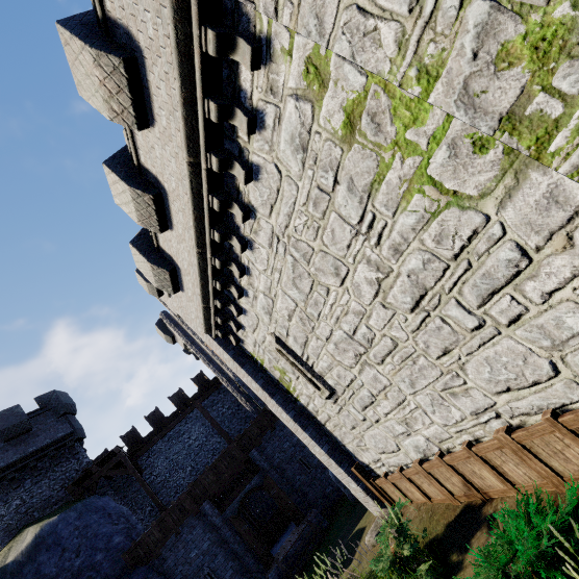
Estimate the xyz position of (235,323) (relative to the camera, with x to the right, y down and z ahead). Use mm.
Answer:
(-1746, 1103, 11034)

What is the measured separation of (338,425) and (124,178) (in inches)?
354

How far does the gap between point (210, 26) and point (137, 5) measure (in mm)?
1507

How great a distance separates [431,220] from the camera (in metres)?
4.27

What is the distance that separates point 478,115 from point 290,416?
33.3ft

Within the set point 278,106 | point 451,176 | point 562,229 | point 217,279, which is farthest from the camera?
point 217,279

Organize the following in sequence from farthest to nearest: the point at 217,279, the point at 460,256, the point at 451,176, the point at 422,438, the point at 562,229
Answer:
the point at 217,279 > the point at 422,438 > the point at 460,256 > the point at 451,176 > the point at 562,229

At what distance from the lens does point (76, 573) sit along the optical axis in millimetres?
14279

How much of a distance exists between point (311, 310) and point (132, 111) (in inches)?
213

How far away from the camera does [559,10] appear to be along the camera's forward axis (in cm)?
248

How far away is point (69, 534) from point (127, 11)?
776 inches

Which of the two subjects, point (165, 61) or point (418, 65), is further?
point (165, 61)

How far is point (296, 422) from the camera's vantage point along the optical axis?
11.1 m

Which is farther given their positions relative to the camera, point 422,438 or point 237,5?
point 422,438

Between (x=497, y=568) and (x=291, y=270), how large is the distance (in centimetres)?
552

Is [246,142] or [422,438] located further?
[422,438]

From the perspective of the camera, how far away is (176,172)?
7.26 m

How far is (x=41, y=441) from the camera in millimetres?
20580

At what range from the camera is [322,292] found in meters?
6.85

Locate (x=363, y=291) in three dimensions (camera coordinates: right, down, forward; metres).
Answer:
(1.34, 0.03, 5.95)

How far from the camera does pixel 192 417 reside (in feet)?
81.6

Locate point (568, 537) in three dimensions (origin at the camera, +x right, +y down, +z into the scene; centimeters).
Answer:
(331, 295, 393)

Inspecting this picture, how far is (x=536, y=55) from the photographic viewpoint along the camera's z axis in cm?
271
